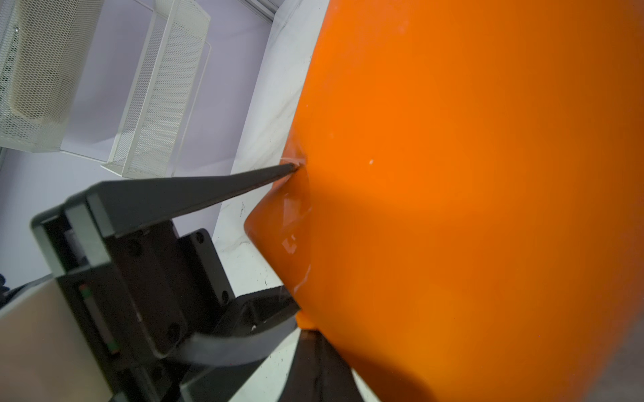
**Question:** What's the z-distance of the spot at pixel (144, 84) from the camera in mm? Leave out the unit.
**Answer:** 462

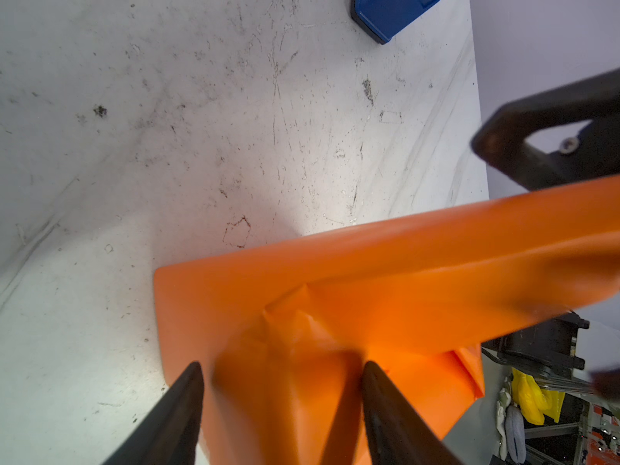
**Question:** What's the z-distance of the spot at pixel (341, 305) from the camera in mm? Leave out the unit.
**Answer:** 77

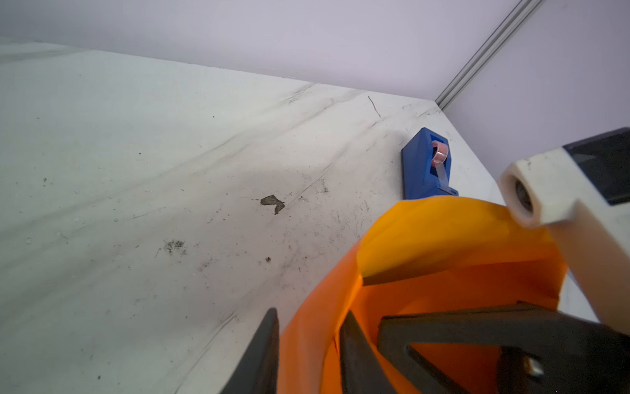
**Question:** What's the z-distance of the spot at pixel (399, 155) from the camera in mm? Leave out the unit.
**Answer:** 479

